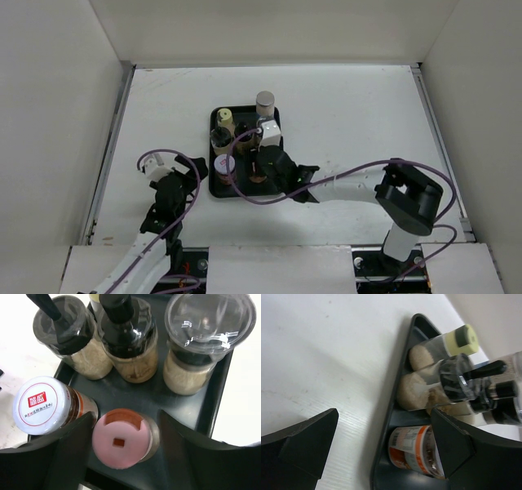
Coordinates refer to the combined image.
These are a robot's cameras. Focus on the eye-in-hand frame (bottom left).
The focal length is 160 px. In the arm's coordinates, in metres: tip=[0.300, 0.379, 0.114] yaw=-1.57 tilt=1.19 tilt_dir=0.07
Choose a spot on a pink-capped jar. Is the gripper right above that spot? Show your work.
Pink-capped jar: at (122, 444)
Spot straight below the gripper: (125, 414)
Gap right in the picture ≈ 0.001 m
Gap up in the picture ≈ -0.026 m
Picture right, in the arm's axes = (cos(yaw), sin(yaw)) = (cos(-1.57), sin(-1.57)) = (0.001, -1.000)
Picture up, in the arm's axes = (-sin(yaw), cos(yaw)) = (1.000, 0.001)
Move = gap right × picture right + gap up × picture up = 0.001 × (0.001, -1.000) + (-0.026) × (1.000, 0.001) = (-0.026, -0.001) m
Goal = tip + move = (0.300, 0.379) + (-0.026, -0.001) = (0.274, 0.378) m
Length of the move = √((-0.026)² + (-0.001)²) = 0.026 m
Lined up (within 0.02 m)? 0.026 ≥ 0.02, so no
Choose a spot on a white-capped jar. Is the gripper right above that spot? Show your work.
White-capped jar: at (39, 404)
Spot straight below the gripper: (125, 414)
Gap right in the picture ≈ -0.089 m
Gap up in the picture ≈ 0.013 m
Picture right, in the arm's axes = (cos(yaw), sin(yaw)) = (cos(-1.57), sin(-1.57)) = (0.001, -1.000)
Picture up, in the arm's axes = (-sin(yaw), cos(yaw)) = (1.000, 0.001)
Move = gap right × picture right + gap up × picture up = -0.089 × (0.001, -1.000) + 0.013 × (1.000, 0.001) = (0.013, 0.089) m
Goal = tip + move = (0.300, 0.379) + (0.013, 0.089) = (0.313, 0.468) m
Length of the move = √(0.013² + 0.089²) = 0.090 m
Lined up (within 0.02 m)? 0.090 ≥ 0.02, so no
